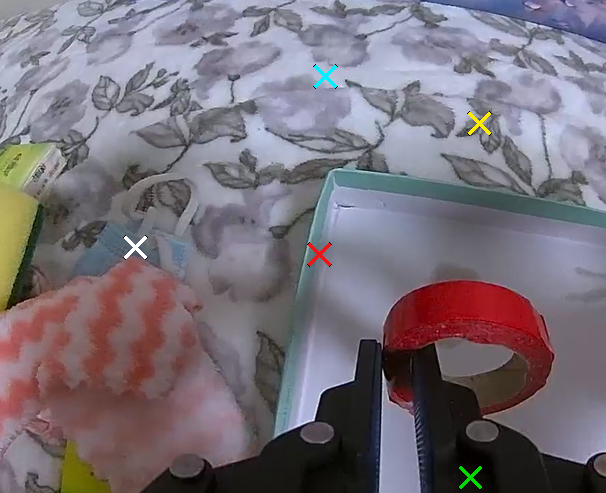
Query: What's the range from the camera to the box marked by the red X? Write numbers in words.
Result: eight inches
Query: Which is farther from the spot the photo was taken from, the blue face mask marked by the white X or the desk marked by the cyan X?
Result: the desk
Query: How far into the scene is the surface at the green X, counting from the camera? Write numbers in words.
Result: three inches
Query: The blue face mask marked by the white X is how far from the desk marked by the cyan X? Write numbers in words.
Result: seven inches
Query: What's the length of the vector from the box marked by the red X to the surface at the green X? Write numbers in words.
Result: six inches
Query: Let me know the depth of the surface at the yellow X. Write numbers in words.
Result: ten inches
